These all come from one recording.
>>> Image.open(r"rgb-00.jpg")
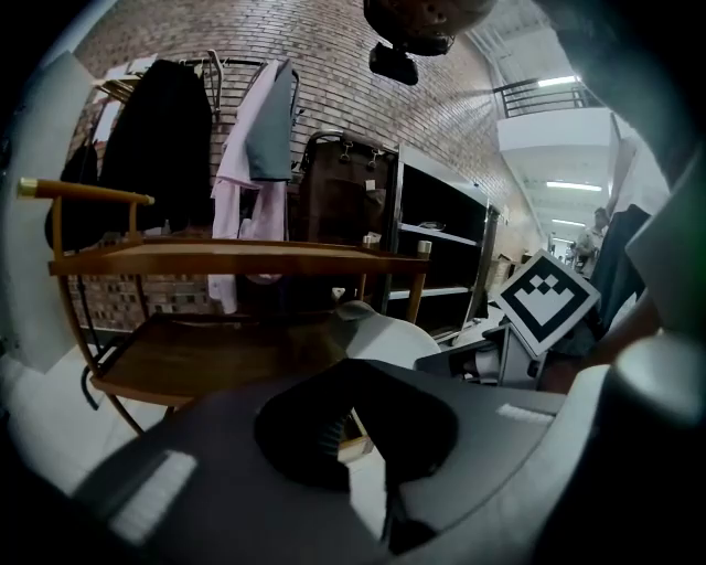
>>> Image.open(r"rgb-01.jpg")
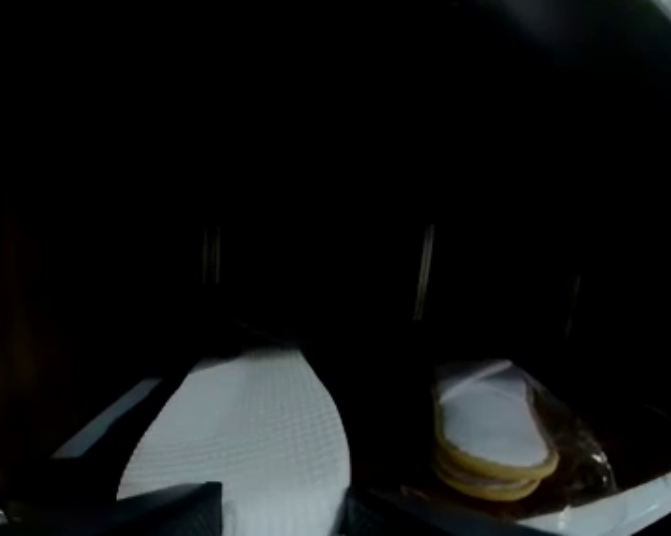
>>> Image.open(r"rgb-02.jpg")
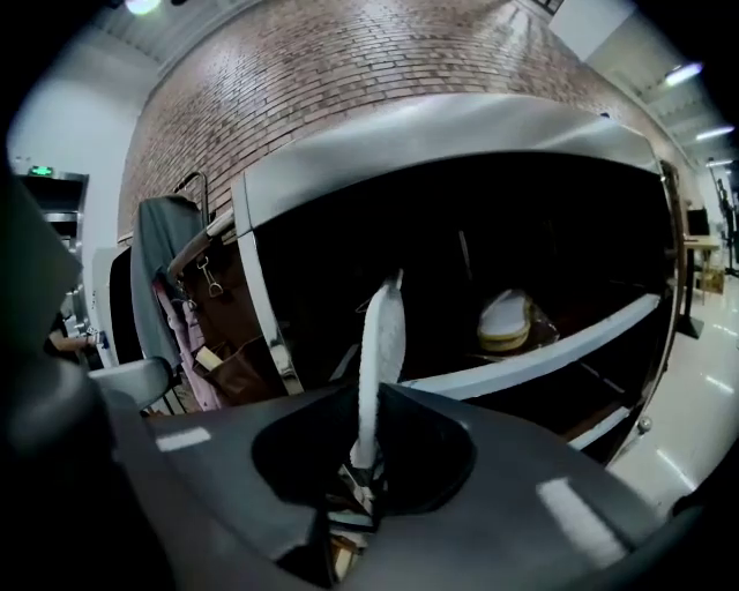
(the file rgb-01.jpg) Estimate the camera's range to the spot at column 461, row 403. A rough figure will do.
8 in.

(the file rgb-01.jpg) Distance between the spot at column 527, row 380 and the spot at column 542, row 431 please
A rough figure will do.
4 in.

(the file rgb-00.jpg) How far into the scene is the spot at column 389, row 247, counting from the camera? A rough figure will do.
24 in.

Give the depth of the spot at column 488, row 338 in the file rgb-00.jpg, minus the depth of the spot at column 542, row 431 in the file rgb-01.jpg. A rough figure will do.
-2 in.

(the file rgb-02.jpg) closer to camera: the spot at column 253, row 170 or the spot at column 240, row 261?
The spot at column 253, row 170.

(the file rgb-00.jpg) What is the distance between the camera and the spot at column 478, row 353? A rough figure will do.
5 in.

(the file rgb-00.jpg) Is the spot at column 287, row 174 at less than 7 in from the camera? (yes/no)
No.

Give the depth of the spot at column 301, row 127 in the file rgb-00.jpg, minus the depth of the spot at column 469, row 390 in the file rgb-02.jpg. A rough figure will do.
21 in.

